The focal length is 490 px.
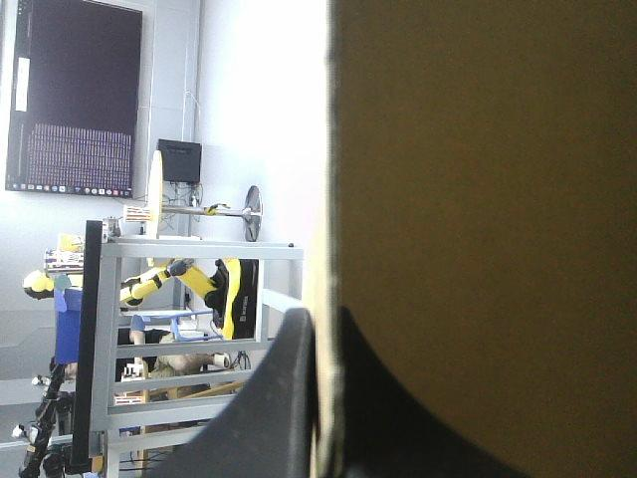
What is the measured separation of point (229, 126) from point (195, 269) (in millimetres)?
1395

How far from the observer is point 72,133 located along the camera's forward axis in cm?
500.6

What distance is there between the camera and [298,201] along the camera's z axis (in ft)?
10.377

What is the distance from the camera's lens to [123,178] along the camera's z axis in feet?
17.124

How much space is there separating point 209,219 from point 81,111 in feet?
5.546

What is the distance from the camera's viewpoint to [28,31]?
4824 millimetres

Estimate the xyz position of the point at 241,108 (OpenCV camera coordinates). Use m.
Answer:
(-0.655, -0.955, 4.409)

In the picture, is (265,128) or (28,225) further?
(28,225)

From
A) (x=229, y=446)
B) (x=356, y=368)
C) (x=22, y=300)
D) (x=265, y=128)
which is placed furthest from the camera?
(x=22, y=300)

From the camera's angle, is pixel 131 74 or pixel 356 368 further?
pixel 131 74

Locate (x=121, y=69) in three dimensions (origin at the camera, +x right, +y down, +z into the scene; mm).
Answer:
(-2003, -1514, 5162)

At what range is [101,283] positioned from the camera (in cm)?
167.6

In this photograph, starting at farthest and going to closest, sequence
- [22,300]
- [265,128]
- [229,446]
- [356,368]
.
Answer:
[22,300]
[265,128]
[356,368]
[229,446]

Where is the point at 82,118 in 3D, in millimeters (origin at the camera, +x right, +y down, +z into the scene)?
(-2356, -980, 5034)

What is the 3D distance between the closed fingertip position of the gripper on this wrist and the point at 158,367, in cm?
445.8

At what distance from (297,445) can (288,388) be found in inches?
0.63

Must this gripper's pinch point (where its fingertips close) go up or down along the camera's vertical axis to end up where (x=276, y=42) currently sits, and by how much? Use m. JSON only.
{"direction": "up", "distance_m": 1.318}

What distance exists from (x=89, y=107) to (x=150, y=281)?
2.284 meters

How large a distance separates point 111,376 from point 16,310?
381.5 cm

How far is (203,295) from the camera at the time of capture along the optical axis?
14.340 ft

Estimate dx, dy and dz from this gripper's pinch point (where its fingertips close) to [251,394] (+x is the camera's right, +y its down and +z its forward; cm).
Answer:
(-1.2, -0.2, -3.9)

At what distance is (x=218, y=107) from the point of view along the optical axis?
5082mm

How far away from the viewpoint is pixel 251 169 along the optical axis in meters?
4.094

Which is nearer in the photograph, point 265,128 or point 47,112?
point 265,128

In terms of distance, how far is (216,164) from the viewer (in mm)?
5052

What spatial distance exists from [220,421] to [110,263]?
175.5 centimetres

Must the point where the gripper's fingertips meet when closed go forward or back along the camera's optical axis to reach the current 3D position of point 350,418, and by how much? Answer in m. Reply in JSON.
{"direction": "back", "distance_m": 0.048}
